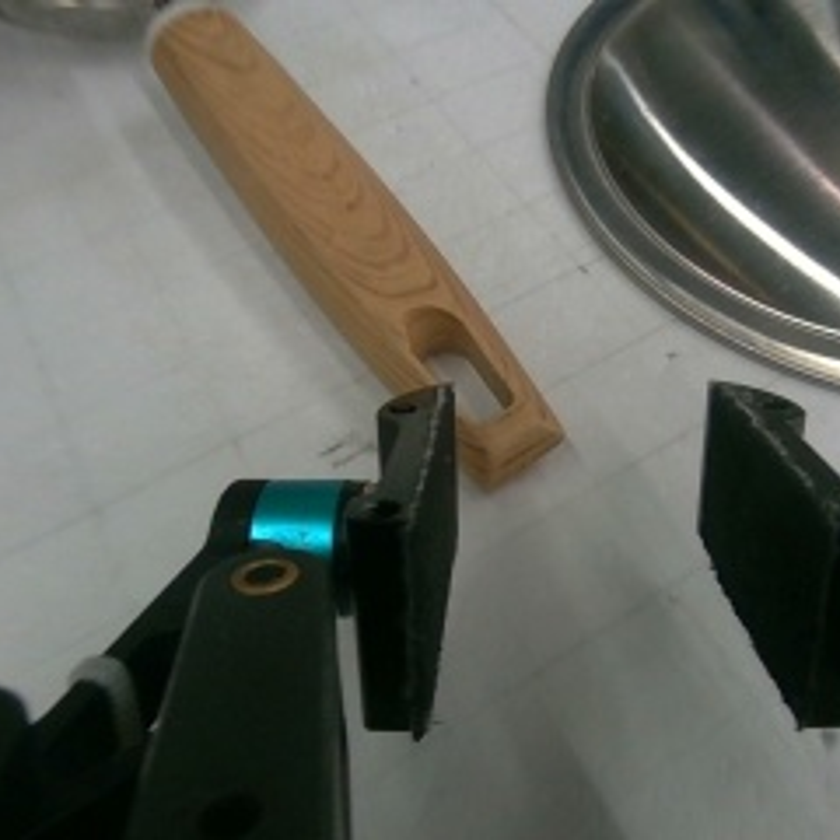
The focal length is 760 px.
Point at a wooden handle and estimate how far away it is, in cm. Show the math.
Position in the image: (351, 243)
Edge pixels: (302, 275), (396, 202)
Size in pixels = sqrt((396 - 302)^2 + (275 - 202)^2) = 119 px
Actual size: about 2.1 cm
Depth = focal length * actual size / size in pixels = 760 * 2.1 / 119 = 13.4 cm
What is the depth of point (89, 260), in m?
0.151
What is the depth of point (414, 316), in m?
0.123
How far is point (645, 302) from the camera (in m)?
0.143
